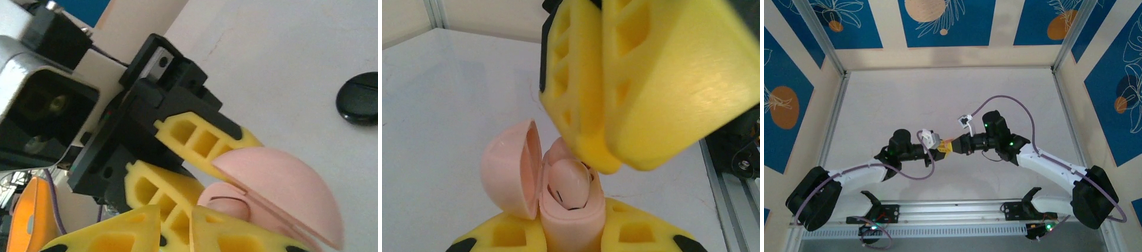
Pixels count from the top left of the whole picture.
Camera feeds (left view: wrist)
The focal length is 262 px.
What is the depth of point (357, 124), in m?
0.228
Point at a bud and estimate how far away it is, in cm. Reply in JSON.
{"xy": [226, 200], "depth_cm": 9.9}
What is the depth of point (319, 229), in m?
0.072
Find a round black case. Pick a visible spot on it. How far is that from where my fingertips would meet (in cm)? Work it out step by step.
Where the fingertips would meet: pixel (175, 216), depth ~ 9.4 cm
Round black case: pixel (362, 97), depth ~ 22.4 cm
Forward = object depth - fingertip depth = 22.4 - 9.4 = 13.0 cm
Right of the fingertips ~ 16.5 cm
Down from the fingertips ~ -5.7 cm
Straight-line distance = sqrt(forward**2 + right**2 + down**2) = sqrt(13.0**2 + 16.5**2 + (-5.7)**2) = 21.8 cm
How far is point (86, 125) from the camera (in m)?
0.143
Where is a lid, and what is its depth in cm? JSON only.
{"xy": [285, 183], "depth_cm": 7.7}
